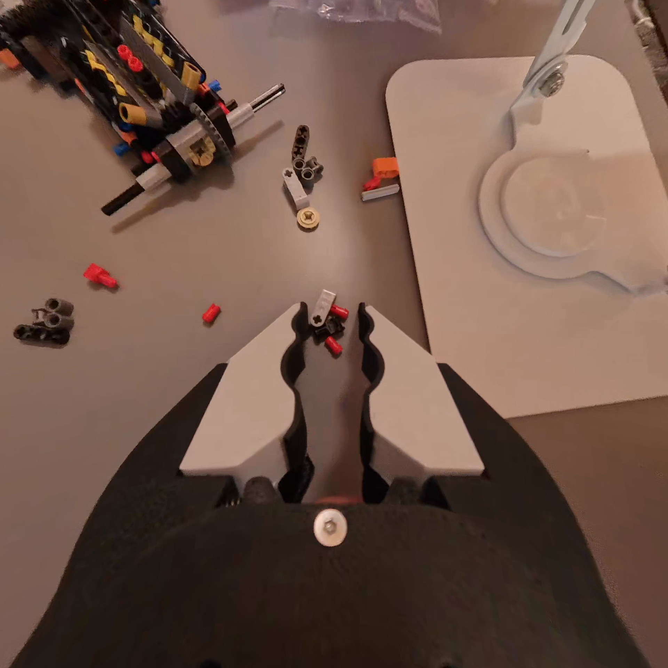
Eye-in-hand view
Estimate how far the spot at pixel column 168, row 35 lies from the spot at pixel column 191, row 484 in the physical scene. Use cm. About 20.6 centimetres
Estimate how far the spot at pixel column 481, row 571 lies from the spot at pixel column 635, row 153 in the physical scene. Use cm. About 26.7 centimetres
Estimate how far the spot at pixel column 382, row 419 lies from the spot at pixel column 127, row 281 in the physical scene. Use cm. About 15.5 centimetres
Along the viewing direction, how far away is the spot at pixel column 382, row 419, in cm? About 7.4 centimetres
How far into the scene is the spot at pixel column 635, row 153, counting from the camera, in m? About 0.180 metres
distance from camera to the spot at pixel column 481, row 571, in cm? About 4.4 centimetres
